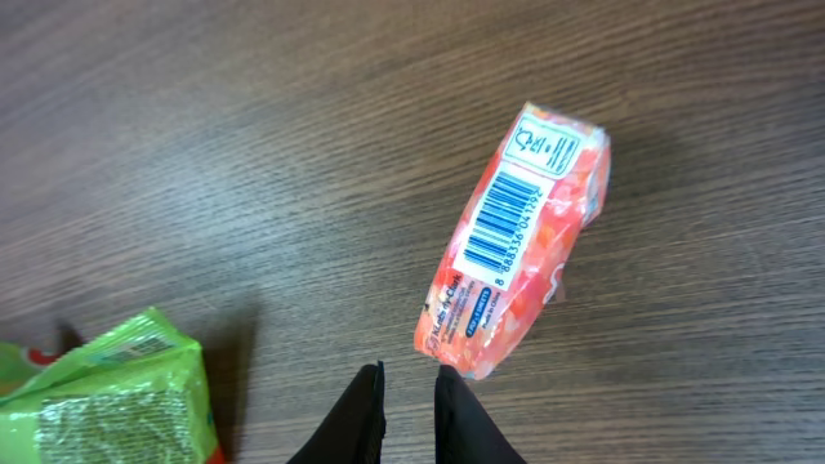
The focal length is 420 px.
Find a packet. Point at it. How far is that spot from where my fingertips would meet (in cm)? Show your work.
Where the fingertips would meet: pixel (407, 384), depth ~ 9.5 cm
Packet: pixel (536, 200), depth ~ 10.4 cm
Forward = object depth - fingertip depth = 10.4 - 9.5 = 0.9 cm
Right of the fingertips ~ 3.2 cm
Down from the fingertips ~ -4.2 cm
Total distance = sqrt(forward**2 + right**2 + down**2) = sqrt(0.9**2 + 3.2**2 + (-4.2)**2) = 5.4 cm
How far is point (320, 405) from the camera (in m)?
0.182
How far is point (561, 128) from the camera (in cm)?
10.2
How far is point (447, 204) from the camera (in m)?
0.166
